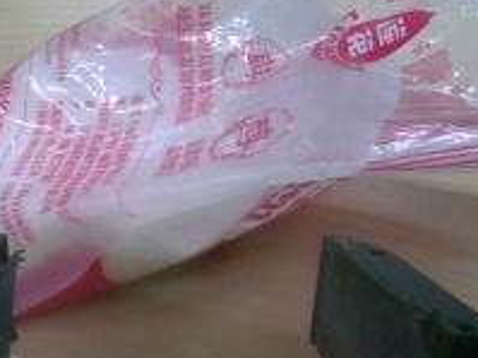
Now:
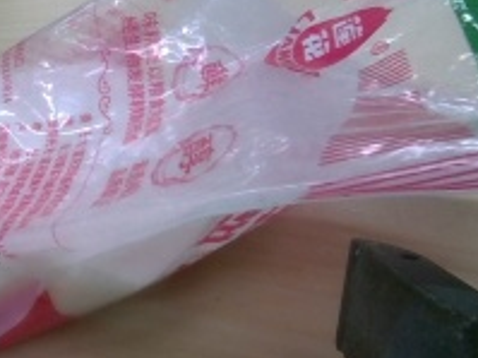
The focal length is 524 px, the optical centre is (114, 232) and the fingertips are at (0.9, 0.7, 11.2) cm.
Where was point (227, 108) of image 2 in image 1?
[275, 96]
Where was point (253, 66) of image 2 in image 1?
[299, 59]
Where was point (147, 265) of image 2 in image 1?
[198, 235]
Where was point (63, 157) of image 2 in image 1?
[116, 133]
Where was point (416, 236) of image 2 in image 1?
[438, 227]
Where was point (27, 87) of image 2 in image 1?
[81, 67]
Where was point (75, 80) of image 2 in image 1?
[128, 63]
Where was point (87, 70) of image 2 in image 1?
[140, 55]
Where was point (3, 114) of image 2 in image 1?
[57, 91]
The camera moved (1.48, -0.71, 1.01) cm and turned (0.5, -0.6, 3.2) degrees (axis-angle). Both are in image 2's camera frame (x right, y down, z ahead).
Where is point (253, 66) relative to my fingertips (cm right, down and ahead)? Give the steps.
Match in image 1: (299, 59)
Lens distortion: small
Corrected for the turn = (299, 59) rotated by (-0.5, 0.6, -3.2) degrees = (295, 53)
Shift in x = 295 - 253 = 42 px
Pixels from centre = 295 - 114 = 181 px
Depth = (focal length · move right - pixels from centre · move ahead) / shift = (524 · 1.48 - 181 · 1.01) / 42 = (775.52 - 182.81) / 42 = 592.71 / 42 = 14.1 cm
Right of the camera = (x - centre x) · depth / focal length = (253 - 114) · 14.1 / 524 = 3.7 cm
Down from the camera = (y - centre y) · depth / focal length = (66 - 232) · 14.1 / 524 = -4.5 cm
Offset = (right, down, depth) - fingertips = (3.7, -4.5, 14.1) - (0.9, 0.7, 11.2) = (2.8, -5.2, 2.9) cm
Between the fingers? no
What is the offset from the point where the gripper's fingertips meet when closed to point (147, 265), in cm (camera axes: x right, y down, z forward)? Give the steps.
Match in image 1: (198, 235)
Lens distortion: small
Corrected for the turn = (198, 235) rotated by (-0.5, 0.6, -3.2) degrees = (204, 235)
Shift in x = 204 - 147 = 57 px
Pixels from centre = 204 - 114 = 90 px
Depth = (focal length · move right - pixels from centre · move ahead) / shift = (524 · 1.48 - 90 · 1.01) / 57 = (775.52 - 90.9) / 57 = 684.62 / 57 = 12.0 cm
Right of the camera = (x - centre x) · depth / focal length = (147 - 114) · 12.0 / 524 = 0.8 cm
Down from the camera = (y - centre y) · depth / focal length = (265 - 232) · 12.0 / 524 = 0.8 cm
Offset = (right, down, depth) - fingertips = (0.8, 0.8, 12.0) - (0.9, 0.7, 11.2) = (-0.1, 0.1, 0.8) cm
Between the fingers? maybe
